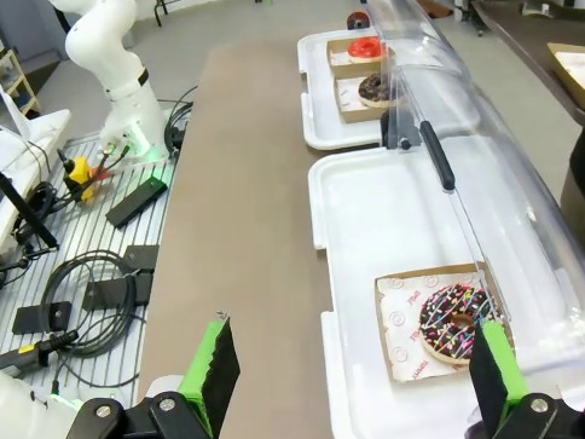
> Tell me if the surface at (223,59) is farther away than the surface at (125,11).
yes
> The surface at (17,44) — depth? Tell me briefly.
About 4.049 m from the camera.
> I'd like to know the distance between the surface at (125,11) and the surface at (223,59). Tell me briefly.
About 0.283 m apart.
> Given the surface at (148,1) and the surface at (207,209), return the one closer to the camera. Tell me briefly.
Pretty sure it's the surface at (207,209).
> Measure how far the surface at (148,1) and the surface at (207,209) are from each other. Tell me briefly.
It's about 4.202 m.
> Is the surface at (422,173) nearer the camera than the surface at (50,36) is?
yes
